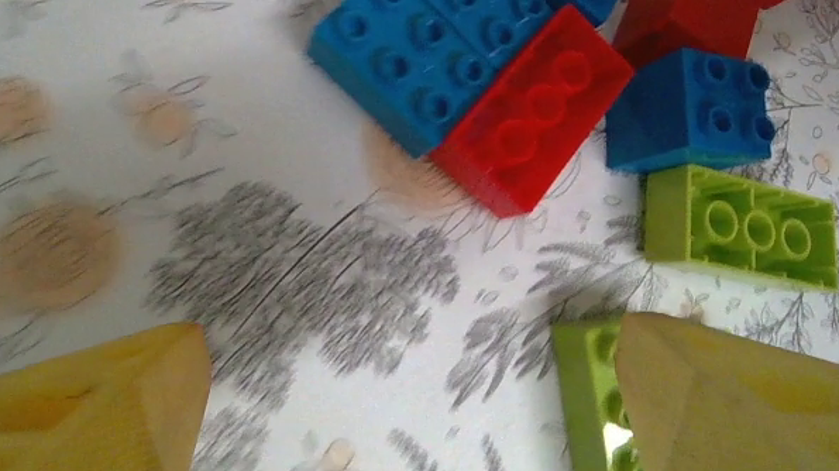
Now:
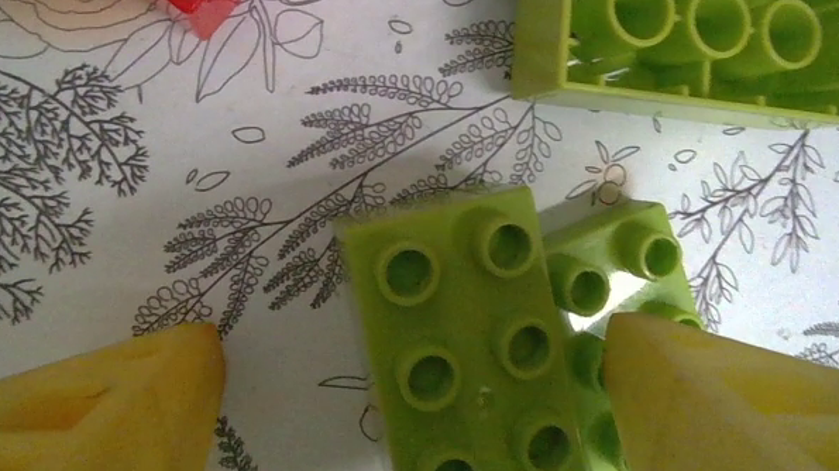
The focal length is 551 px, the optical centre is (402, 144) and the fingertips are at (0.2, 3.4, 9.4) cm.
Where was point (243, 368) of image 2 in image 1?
[501, 414]
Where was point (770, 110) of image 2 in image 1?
[784, 279]
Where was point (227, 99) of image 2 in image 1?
[499, 251]
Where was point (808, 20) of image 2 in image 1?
[804, 231]
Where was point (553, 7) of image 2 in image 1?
[677, 217]
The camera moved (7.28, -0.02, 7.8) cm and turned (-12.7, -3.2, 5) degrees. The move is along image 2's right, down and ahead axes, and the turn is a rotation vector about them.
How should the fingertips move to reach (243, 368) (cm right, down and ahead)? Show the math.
Same point in image 1: (501, 414)
Lens distortion: small
Corrected for the turn = (501, 414) rotated by (12.7, 3.2, -5) degrees = (541, 268)
Shift in x = 541 - 243 = 298 px
Pixels from centre = 541 - 402 = 139 px
Depth = (focal length * move right - pixels from centre * move ahead) / shift = (551 * 7.28 - 139 * 7.8) / 298 = (4011.28 - 1084.2) / 298 = 2927.08 / 298 = 9.8 cm
Right of the camera = (x - centre x) * depth / focal length = (243 - 402) * 9.8 / 551 = -2.8 cm
Down from the camera = (y - centre y) * depth / focal length = (368 - 144) * 9.8 / 551 = 4.0 cm
Offset = (right, down, depth) - fingertips = (-2.8, 4.0, 9.8) - (0.2, 3.4, 9.4) = (-3.0, 0.6, 0.4) cm
If I closed now, would that point be between the fingertips? maybe
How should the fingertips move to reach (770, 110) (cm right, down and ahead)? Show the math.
Same point in image 1: (784, 279)
Lens distortion: too large to triangulate
Depth by eye: about 9.6 cm
Right of the camera = (x - centre x) * depth / focal length = (770 - 402) * 9.6 / 551 = 6.4 cm
Down from the camera = (y - centre y) * depth / focal length = (110 - 144) * 9.6 / 551 = -0.6 cm
Offset = (right, down, depth) - fingertips = (6.4, -0.6, 9.6) - (0.2, 3.4, 9.4) = (6.2, -4.0, 0.2) cm
If I closed now, would that point be between the fingertips? no
